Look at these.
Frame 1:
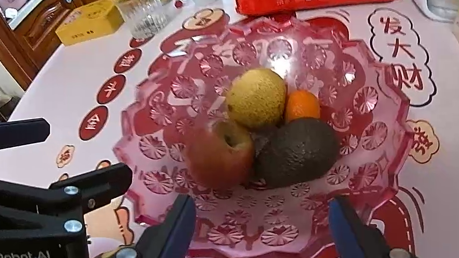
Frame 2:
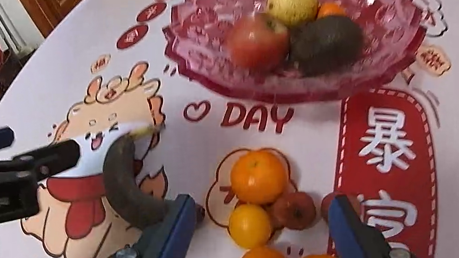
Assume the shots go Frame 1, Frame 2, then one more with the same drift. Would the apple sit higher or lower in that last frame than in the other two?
Higher

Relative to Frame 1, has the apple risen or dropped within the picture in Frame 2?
Risen

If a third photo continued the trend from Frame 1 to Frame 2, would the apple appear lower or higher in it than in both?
Higher

